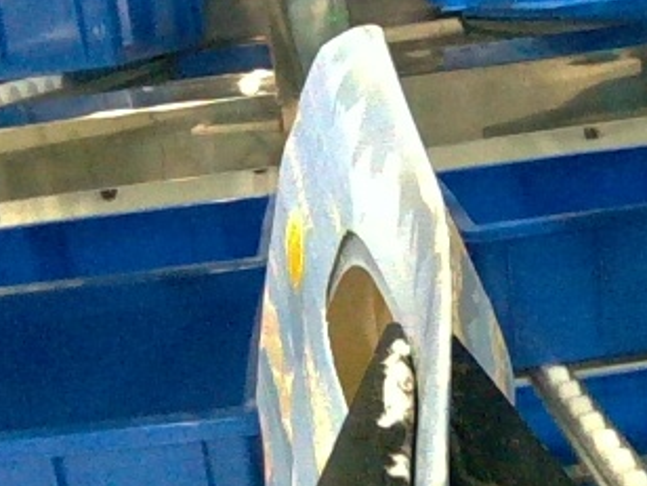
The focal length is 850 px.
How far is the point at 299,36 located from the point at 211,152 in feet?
0.245

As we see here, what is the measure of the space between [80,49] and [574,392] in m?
0.595

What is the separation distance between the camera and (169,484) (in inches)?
22.96

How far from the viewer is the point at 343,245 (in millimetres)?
129

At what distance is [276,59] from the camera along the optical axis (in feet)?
1.338

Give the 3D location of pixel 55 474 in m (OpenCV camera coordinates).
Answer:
(-0.176, 0.151, 0.575)

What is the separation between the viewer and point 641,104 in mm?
389

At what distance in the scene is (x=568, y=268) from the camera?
3.042 ft

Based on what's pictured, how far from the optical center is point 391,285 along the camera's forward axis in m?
0.109

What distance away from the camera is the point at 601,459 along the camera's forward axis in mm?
767

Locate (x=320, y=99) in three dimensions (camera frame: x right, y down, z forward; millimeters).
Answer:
(0, -24, 138)

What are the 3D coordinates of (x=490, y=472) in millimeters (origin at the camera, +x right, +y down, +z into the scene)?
(14, 20, 74)

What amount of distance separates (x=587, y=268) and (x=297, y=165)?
2.703 ft

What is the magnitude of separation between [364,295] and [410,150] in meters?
0.031

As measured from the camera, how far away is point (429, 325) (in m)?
0.091

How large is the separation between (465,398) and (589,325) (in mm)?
919

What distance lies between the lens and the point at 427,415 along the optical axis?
3.23 inches
